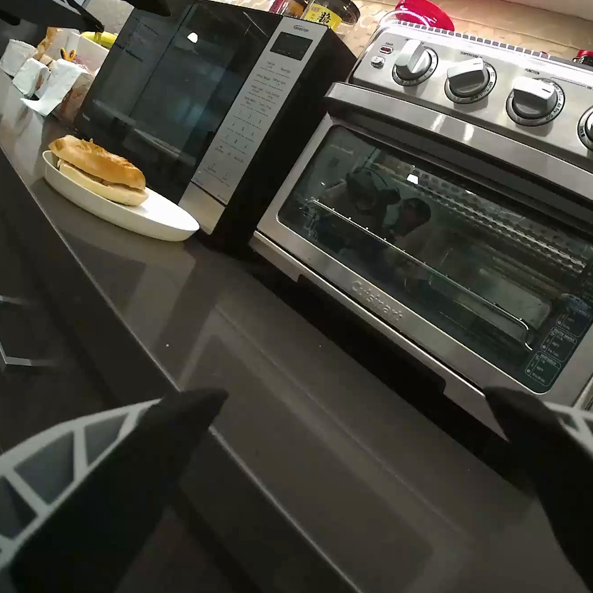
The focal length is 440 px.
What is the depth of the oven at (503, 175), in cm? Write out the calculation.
Physical size ≈ 29.7 cm
Edge pixels: (409, 353), (564, 62)
Size in the image = √((564 - 409)² + (353 - 62)²) = 330 px
Distance from the camera = focal length × physical size / size in the image = 440 × 29.7 / 330 = 39.6 cm
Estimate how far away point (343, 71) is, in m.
0.53
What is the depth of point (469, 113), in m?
0.40
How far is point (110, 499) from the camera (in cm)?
7.0
